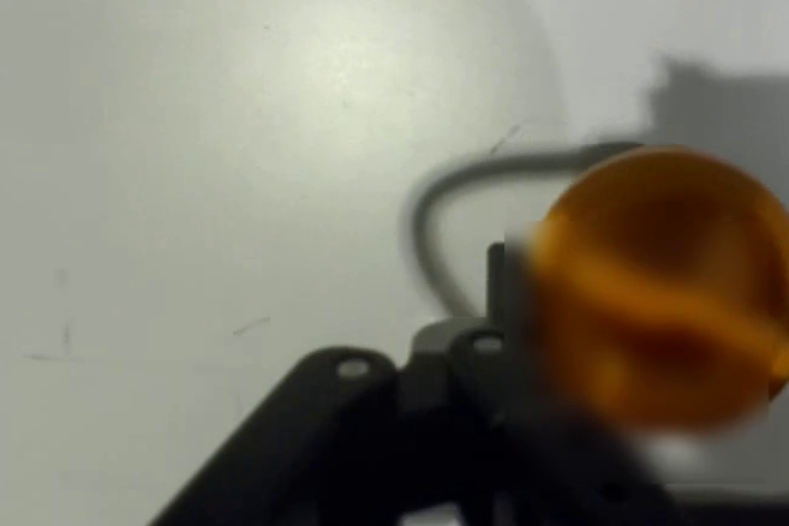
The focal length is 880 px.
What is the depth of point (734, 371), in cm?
14.5
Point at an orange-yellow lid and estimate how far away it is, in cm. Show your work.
Location: (670, 270)
Edge pixels: (671, 148), (671, 429)
Size in pixels = 429 − 148 = 281 px
Real size ≈ 4.7 cm
Distance from the camera = focal length × real size ÷ size in pixels = 880 × 4.7 ÷ 281 = 14.7 cm
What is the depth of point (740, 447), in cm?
22.2
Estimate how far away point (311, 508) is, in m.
0.095
